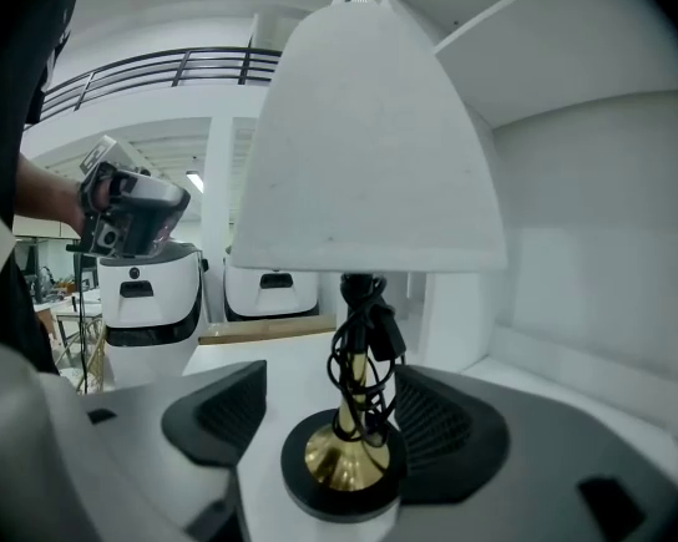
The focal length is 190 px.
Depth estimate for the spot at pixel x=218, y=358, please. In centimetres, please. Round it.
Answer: 33 centimetres.
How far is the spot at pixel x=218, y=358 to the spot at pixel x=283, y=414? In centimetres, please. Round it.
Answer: 21 centimetres.
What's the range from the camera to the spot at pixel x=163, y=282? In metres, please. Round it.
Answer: 0.66 metres.
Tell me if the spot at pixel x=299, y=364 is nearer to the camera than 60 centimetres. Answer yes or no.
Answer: Yes.
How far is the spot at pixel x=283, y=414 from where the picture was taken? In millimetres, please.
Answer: 206 millimetres.
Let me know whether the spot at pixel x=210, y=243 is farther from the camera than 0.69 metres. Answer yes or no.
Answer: Yes.
